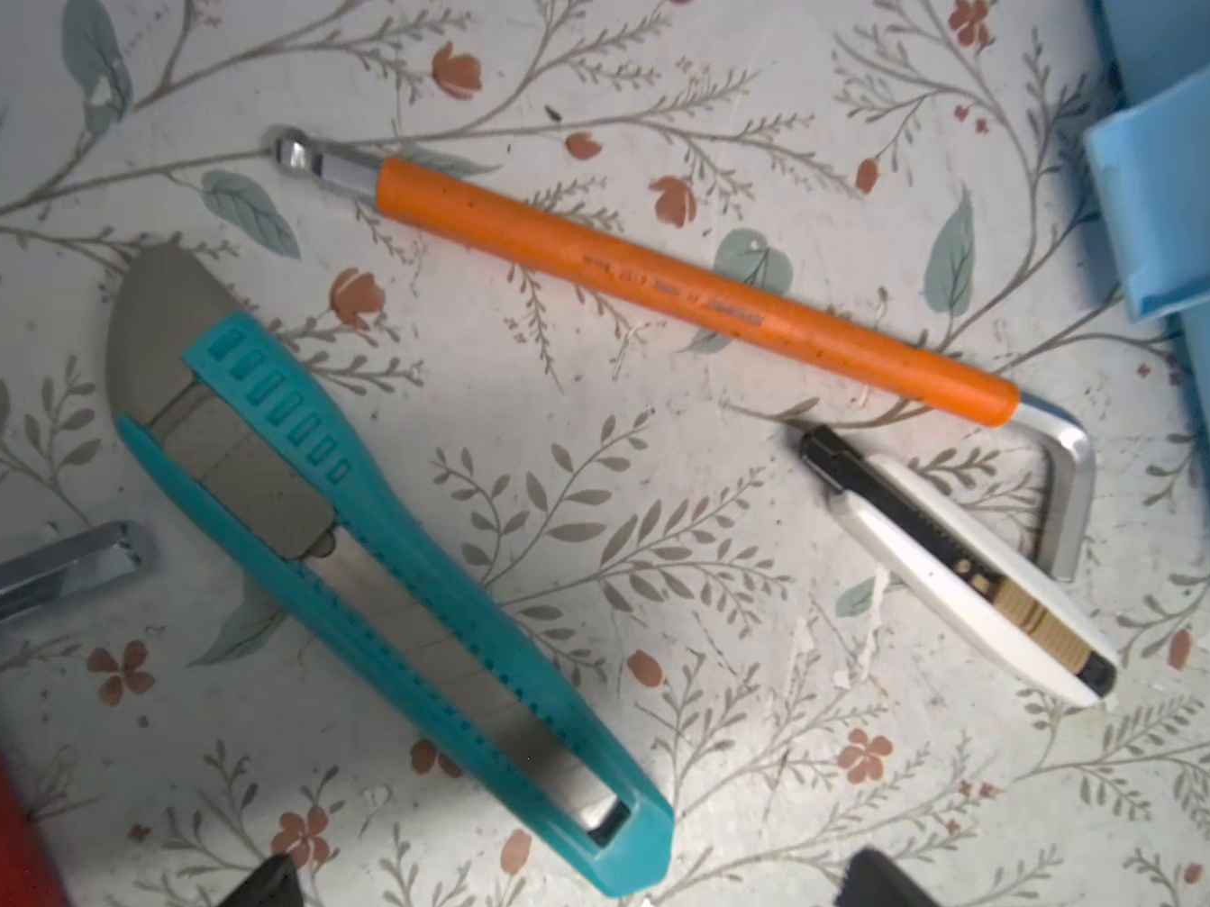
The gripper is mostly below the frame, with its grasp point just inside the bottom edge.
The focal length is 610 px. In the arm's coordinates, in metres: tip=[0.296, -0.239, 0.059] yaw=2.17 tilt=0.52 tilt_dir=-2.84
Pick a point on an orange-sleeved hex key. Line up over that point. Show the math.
Orange-sleeved hex key: pixel (430, 200)
Spot straight below the gripper: (537, 796)
Gap right in the image ≈ -0.023 m
Gap up in the image ≈ 0.119 m
Image right, in the arm's axes = (cos(yaw), sin(yaw)) = (cos(2.17), sin(2.17)) = (-0.564, 0.826)
Image up, in the arm's axes = (-sin(yaw), cos(yaw)) = (-0.826, -0.564)
Move = gap right × image right + gap up × image up = -0.023 × (-0.564, 0.826) + 0.119 × (-0.826, -0.564) = (-0.085, -0.086) m
Target = tip + move = (0.296, -0.239) + (-0.085, -0.086) = (0.211, -0.325) m
Distance to move = √((-0.085)² + (-0.086)²) = 0.121 m
Already lined up (within 0.02 m)? 0.121 ≥ 0.02, so no
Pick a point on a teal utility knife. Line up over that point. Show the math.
Teal utility knife: pixel (231, 425)
Spot straight below the gripper: (537, 796)
Gap right in the image ≈ -0.060 m
Gap up in the image ≈ 0.072 m
Image right, in the arm's axes = (cos(yaw), sin(yaw)) = (cos(2.17), sin(2.17)) = (-0.564, 0.826)
Image up, in the arm's axes = (-sin(yaw), cos(yaw)) = (-0.826, -0.564)
Move = gap right × image right + gap up × image up = -0.060 × (-0.564, 0.826) + 0.072 × (-0.826, -0.564) = (-0.026, -0.090) m
Target = tip + move = (0.296, -0.239) + (-0.026, -0.090) = (0.270, -0.329) m
Distance to move = √((-0.026)² + (-0.090)²) = 0.094 m
Already lined up (within 0.02 m)? 0.094 ≥ 0.02, so no
